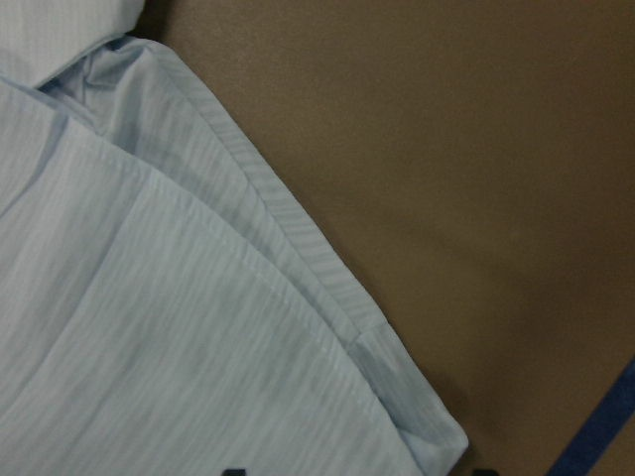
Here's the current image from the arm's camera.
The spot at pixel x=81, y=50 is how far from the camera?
About 8.0 in from the camera.

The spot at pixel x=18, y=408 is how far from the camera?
About 7.4 in from the camera.

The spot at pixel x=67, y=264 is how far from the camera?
About 7.6 in from the camera.

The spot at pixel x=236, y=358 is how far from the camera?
About 7.0 in from the camera.

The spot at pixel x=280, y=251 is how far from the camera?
About 7.0 in from the camera.

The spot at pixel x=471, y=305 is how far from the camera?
About 6.5 in from the camera.

